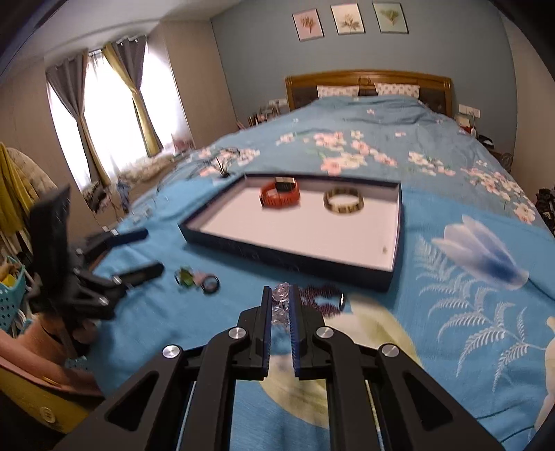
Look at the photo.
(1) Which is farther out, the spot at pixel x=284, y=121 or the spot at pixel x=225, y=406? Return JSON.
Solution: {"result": "spot at pixel x=284, y=121"}
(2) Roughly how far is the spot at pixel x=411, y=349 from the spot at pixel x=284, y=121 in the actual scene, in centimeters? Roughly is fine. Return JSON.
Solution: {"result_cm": 157}
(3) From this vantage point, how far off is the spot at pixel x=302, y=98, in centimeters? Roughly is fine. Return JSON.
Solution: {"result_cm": 198}
